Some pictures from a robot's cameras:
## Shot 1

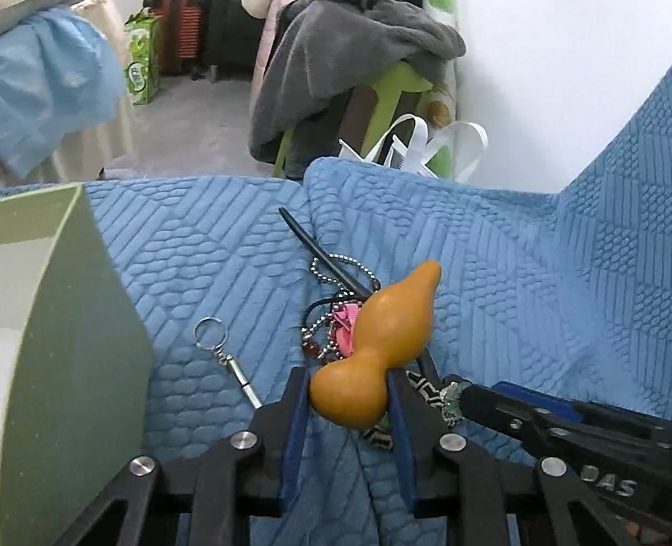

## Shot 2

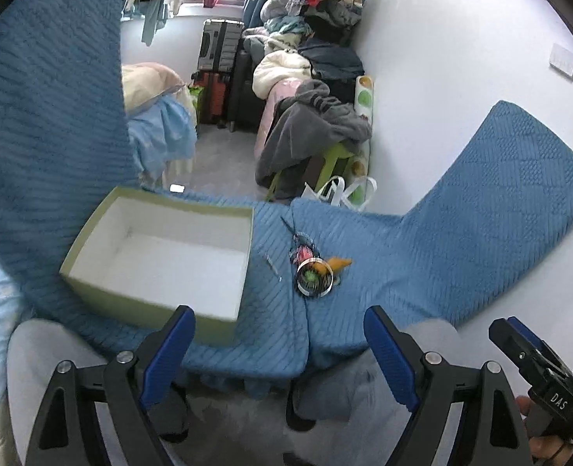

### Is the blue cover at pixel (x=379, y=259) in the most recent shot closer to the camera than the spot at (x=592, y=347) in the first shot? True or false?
false

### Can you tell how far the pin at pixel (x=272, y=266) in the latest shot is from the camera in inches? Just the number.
16.5

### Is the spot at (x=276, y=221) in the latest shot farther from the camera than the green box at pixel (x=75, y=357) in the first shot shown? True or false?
true

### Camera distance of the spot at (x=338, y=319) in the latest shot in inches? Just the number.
15.1

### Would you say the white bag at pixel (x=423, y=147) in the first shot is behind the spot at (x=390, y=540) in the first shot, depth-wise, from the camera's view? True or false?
true

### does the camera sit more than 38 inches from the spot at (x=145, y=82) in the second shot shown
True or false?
false

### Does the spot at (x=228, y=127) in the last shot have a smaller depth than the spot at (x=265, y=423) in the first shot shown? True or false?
false

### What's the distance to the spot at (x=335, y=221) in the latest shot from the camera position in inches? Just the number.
22.2

